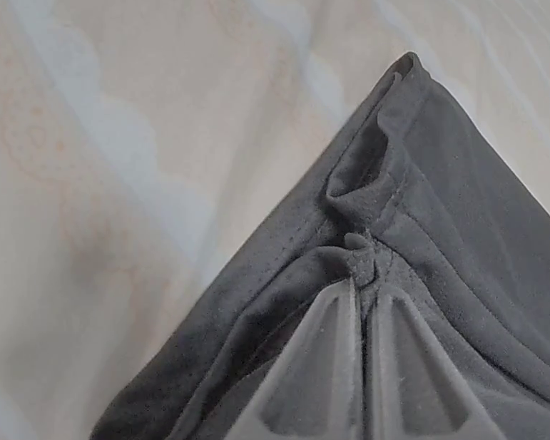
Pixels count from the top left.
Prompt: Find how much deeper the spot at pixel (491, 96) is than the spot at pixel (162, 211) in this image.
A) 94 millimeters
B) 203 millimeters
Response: A

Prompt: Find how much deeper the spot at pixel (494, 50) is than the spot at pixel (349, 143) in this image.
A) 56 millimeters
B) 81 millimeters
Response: B

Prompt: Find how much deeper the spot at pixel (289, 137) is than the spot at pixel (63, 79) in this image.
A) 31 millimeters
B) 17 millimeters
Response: A

